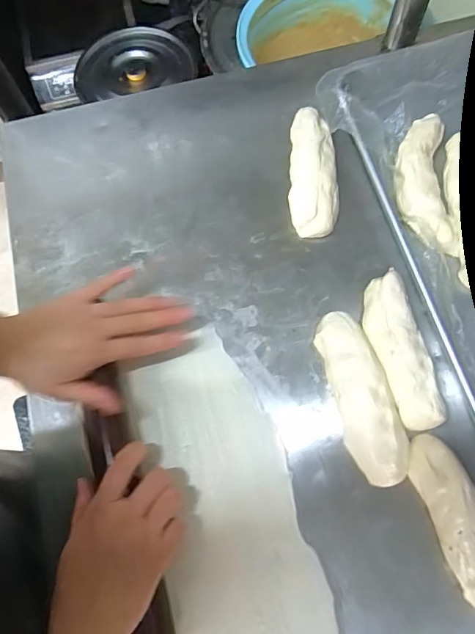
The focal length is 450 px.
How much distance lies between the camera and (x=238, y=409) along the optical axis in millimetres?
446

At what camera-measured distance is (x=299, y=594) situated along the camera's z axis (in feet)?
1.282

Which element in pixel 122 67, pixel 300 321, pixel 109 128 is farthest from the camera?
pixel 122 67

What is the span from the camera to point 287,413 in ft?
1.464

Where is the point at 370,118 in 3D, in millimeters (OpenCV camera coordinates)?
(150, -223, 509)

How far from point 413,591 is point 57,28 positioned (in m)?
1.587

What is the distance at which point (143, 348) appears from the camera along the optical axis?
0.424 metres

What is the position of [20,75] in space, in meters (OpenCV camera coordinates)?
(-0.696, -0.771, 1.449)

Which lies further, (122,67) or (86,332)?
(122,67)

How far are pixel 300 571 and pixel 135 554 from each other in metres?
0.150

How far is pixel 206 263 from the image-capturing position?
1.613 feet

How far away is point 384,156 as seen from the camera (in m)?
0.509

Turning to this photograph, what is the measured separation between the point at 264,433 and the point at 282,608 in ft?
0.482

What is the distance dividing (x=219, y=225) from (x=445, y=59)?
326mm

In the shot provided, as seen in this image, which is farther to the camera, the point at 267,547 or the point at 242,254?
the point at 242,254

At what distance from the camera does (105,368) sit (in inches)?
16.54

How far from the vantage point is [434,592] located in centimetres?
39.5

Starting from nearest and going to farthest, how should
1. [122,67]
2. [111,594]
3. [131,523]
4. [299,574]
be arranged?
1. [111,594]
2. [131,523]
3. [299,574]
4. [122,67]

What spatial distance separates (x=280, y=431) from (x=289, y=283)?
0.155 metres

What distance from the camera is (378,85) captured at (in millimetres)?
524

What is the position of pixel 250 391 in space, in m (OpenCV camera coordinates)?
(0.013, 0.074, 0.452)

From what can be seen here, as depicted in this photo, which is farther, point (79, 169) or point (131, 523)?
point (79, 169)

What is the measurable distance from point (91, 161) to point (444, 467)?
52.4cm
